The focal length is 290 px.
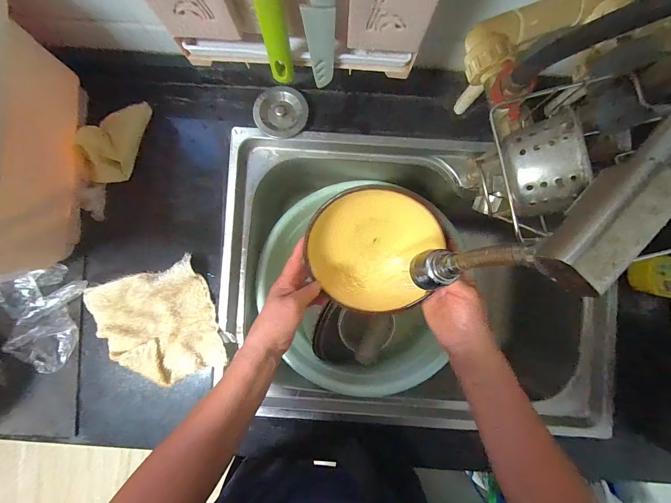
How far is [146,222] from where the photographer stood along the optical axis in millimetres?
490

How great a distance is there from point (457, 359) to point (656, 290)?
33.1 cm

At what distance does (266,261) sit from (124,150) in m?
0.277

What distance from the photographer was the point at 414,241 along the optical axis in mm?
427

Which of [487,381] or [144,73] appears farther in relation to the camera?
[144,73]

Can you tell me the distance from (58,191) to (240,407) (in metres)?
0.387

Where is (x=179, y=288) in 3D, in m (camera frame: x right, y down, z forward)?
(-0.240, 0.057, 0.450)

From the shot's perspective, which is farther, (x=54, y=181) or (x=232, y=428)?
(x=54, y=181)

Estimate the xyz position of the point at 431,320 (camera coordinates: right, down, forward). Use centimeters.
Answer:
(12.2, 8.8, 37.0)

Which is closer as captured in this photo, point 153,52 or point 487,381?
point 487,381

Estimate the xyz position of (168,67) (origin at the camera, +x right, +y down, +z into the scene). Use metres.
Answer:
(-0.247, -0.272, 0.430)

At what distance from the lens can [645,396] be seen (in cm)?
46.5

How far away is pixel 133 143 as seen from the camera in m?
0.456

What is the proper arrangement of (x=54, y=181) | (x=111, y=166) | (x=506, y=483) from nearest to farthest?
(x=506, y=483), (x=54, y=181), (x=111, y=166)

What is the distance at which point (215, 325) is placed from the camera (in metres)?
0.447

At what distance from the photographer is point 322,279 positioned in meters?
0.426

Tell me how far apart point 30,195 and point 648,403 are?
93.1 cm

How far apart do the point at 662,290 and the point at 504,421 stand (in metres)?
0.327

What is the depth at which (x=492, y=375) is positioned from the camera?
30.3 cm

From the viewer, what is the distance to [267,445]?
1.435ft

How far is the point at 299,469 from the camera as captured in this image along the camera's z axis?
42.4 cm

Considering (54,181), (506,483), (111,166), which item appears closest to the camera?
(506,483)

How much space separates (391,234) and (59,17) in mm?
501
